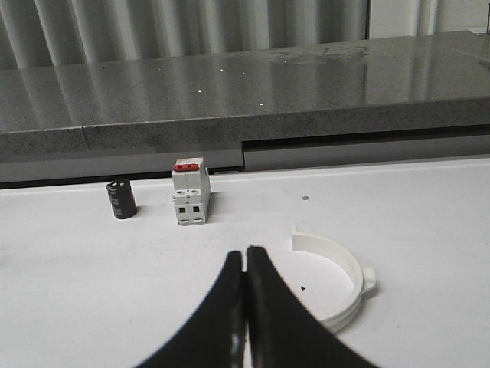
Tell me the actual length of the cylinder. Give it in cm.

About 5.3 centimeters.

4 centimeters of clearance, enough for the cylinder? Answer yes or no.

Yes.

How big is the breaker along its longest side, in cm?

About 8.3 centimeters.

